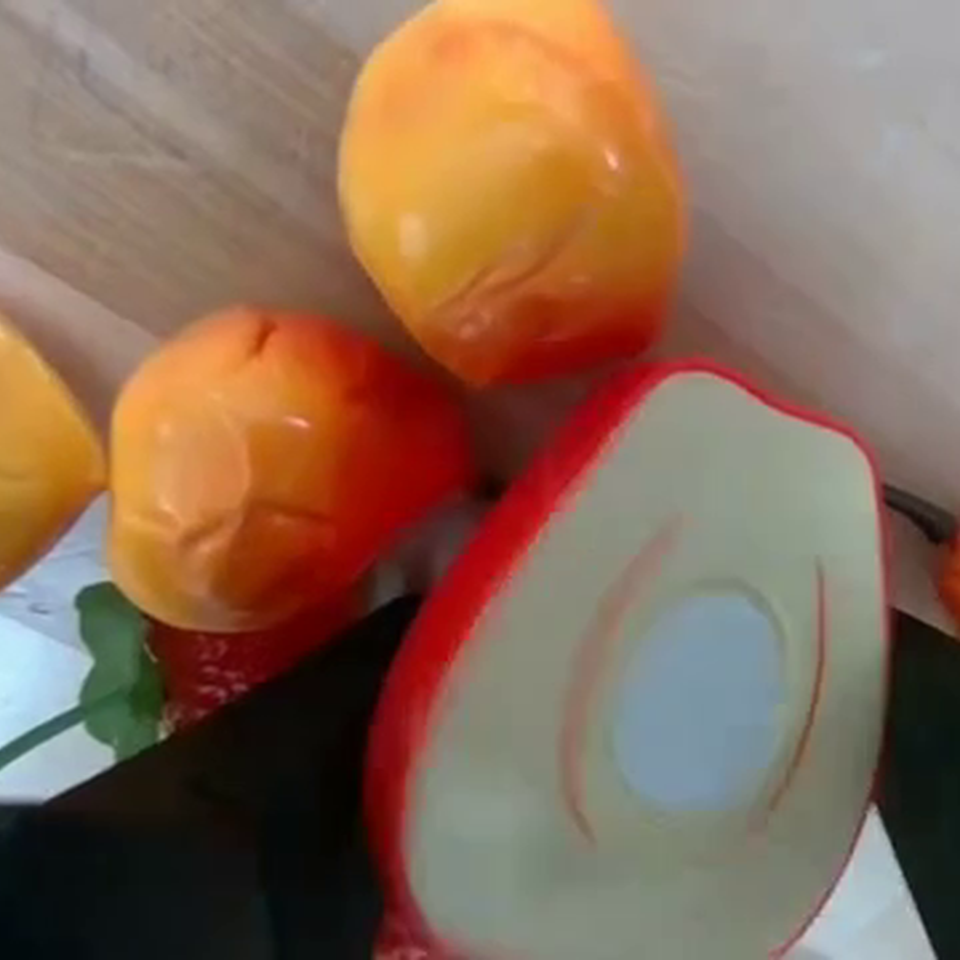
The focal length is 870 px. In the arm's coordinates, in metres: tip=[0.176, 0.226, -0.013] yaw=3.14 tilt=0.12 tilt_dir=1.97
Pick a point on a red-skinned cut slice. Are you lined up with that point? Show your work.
Red-skinned cut slice: at (729, 836)
Spot straight below the gripper: (641, 632)
Offset right in the picture ≈ 0.004 m
Offset up in the picture ≈ 0.001 m
Picture right, in the arm's axes = (cos(yaw), sin(yaw)) = (cos(3.14), sin(3.14)) = (-1.000, 0.002)
Picture up, in the arm's axes = (-sin(yaw), cos(yaw)) = (-0.002, -1.000)
Move = offset right × picture right + offset up × picture up = 0.004 × (-1.000, 0.002) + 0.001 × (-0.002, -1.000) = (-0.004, -0.001) m
New position = tip + move = (0.176, 0.226) + (-0.004, -0.001) = (0.172, 0.225) m
Distance to move = √((-0.004)² + (-0.001)²) = 0.004 m
Lined up (within 0.02 m)? 0.004 < 0.02, so yes
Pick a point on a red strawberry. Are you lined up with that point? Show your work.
Red strawberry: at (214, 665)
Spot straight below the gripper: (641, 632)
Offset right in the picture ≈ -0.047 m
Offset up in the picture ≈ 0.009 m (measured parallel to the ground, though from here the point appears below the landing spot)
Picture right, in the arm's axes = (cos(yaw), sin(yaw)) = (cos(3.14), sin(3.14)) = (-1.000, 0.002)
Picture up, in the arm's axes = (-sin(yaw), cos(yaw)) = (-0.002, -1.000)
Move = offset right × picture right + offset up × picture up = -0.047 × (-1.000, 0.002) + 0.009 × (-0.002, -1.000) = (0.047, -0.009) m
New position = tip + move = (0.176, 0.226) + (0.047, -0.009) = (0.223, 0.217) m
Distance to move = √(0.047² + (-0.009)²) = 0.048 m
Lined up (within 0.02 m)? 0.048 ≥ 0.02, so no
